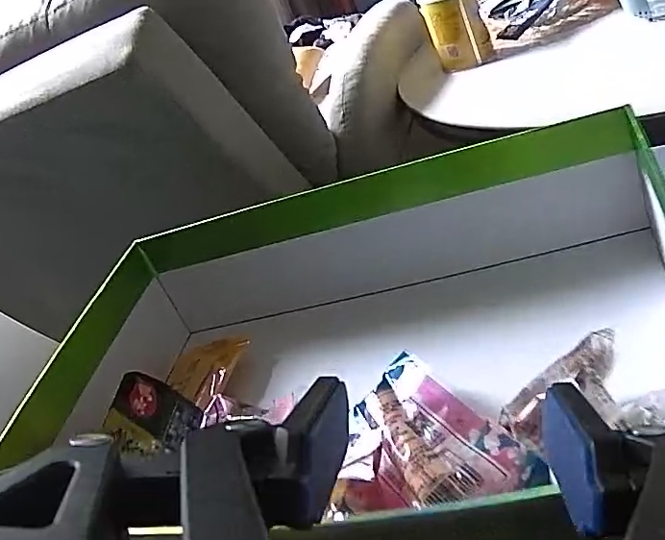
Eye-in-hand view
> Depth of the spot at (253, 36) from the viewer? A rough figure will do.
Around 70 cm.
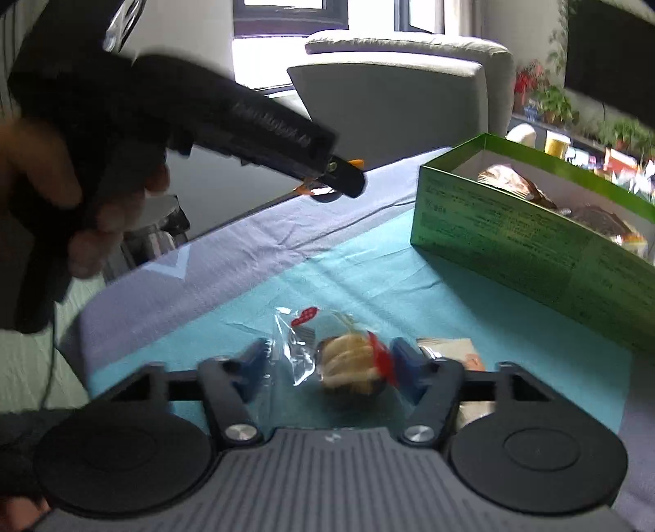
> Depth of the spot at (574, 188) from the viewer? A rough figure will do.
Around 27 cm.
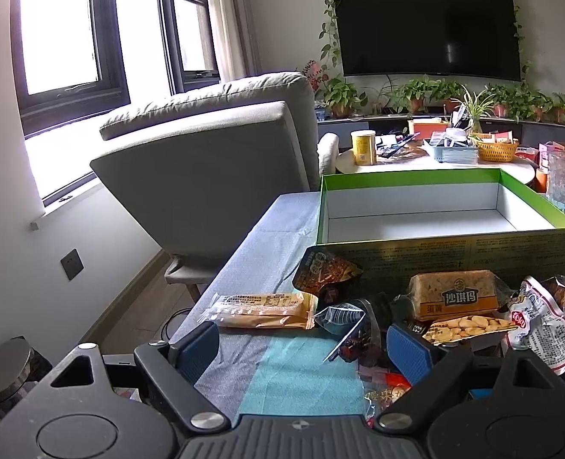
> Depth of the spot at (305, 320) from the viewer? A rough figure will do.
Around 27 cm.
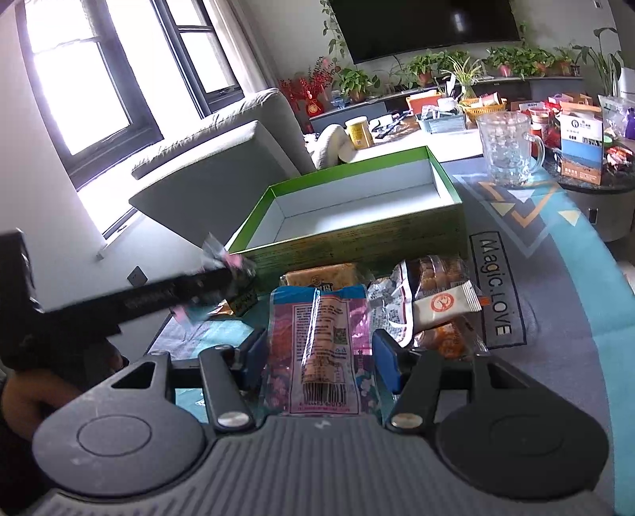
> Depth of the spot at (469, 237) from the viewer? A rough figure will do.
Around 32 cm.
